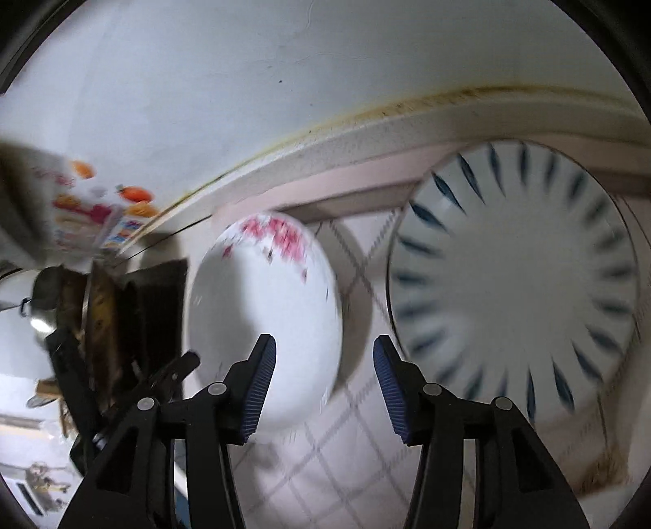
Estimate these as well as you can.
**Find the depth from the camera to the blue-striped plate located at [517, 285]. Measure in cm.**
13.2 centimeters

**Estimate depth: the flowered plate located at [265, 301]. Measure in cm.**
24.8 centimeters

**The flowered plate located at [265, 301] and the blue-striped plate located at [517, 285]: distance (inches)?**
8.7 inches

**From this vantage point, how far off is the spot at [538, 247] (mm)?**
125 millimeters

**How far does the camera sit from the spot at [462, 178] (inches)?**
6.1 inches

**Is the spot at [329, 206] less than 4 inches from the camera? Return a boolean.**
False

